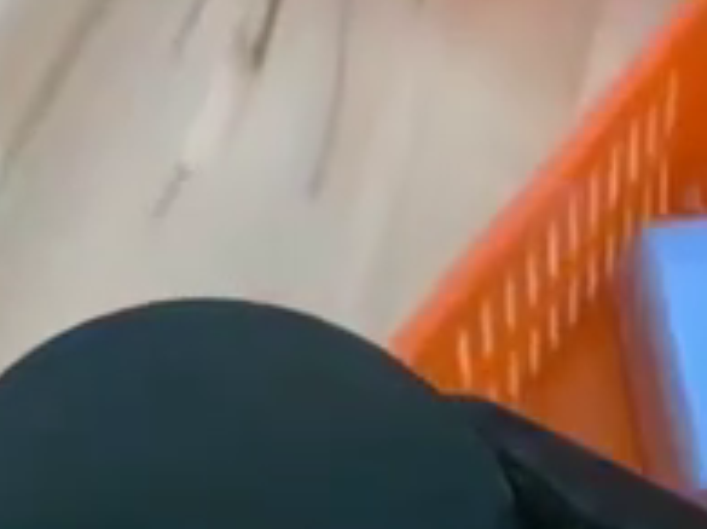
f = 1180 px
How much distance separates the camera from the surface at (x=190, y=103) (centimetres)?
~30.1cm.
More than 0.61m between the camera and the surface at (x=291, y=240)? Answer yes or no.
No.
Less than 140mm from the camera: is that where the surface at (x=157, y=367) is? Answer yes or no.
Yes.
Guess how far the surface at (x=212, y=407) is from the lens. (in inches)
~3.4in.
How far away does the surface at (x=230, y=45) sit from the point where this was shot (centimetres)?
~31.1cm.
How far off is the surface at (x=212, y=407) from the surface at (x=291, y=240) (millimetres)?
~194mm.
